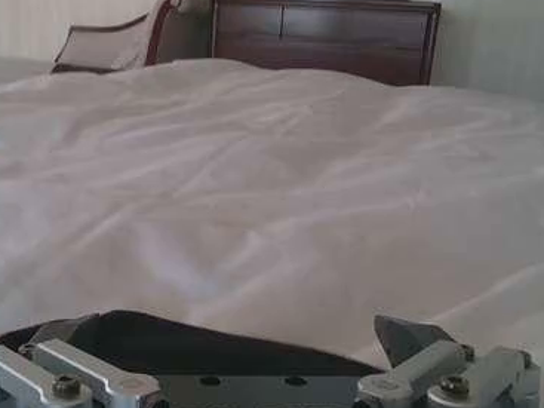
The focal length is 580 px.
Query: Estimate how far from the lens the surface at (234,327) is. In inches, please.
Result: The surface at (234,327) has a depth from the camera of 11.1 inches.
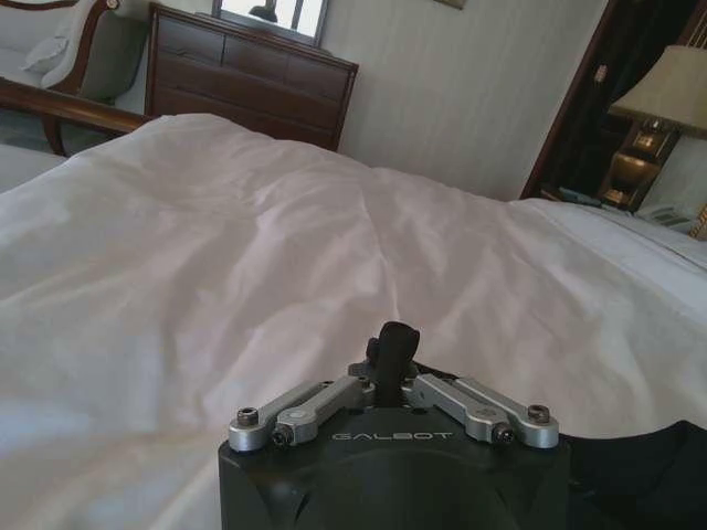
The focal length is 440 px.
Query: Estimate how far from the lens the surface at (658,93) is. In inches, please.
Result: The surface at (658,93) has a depth from the camera of 75.1 inches.
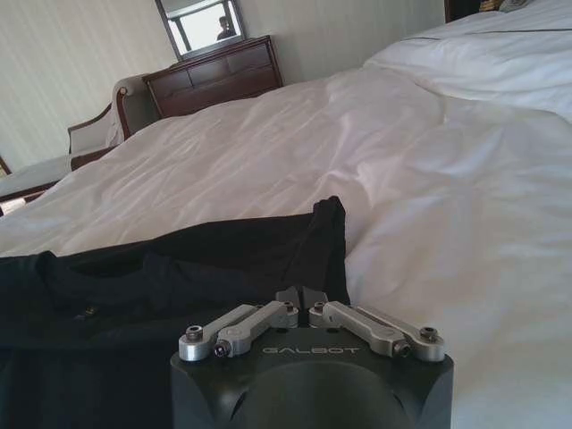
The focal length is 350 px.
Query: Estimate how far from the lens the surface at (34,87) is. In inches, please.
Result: The surface at (34,87) has a depth from the camera of 139.8 inches.
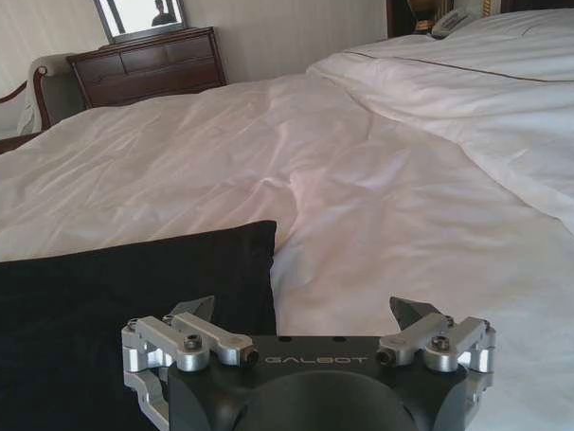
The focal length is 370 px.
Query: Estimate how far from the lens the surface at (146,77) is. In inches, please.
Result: The surface at (146,77) has a depth from the camera of 117.9 inches.
